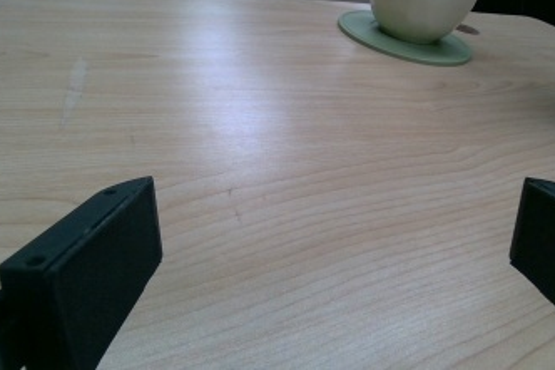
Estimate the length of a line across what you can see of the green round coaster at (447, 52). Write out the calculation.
True span ≈ 15.2 cm
Opposite edges: (338, 21), (468, 58)
Span in the image = √((468 − 338)² + (58 − 21)²) = 135 px
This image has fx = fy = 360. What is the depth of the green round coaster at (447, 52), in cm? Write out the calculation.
Depth = focal length × true span / span in the image = 360 × 15.2 / 135 = 40.5 cm
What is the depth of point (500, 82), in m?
0.37
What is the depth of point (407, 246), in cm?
17.4
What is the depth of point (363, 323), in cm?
14.0
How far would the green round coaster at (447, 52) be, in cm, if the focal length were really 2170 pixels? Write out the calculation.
Depth = focal length × true span / span in the image = 2170 × 15.2 / 135 = 244.3 cm
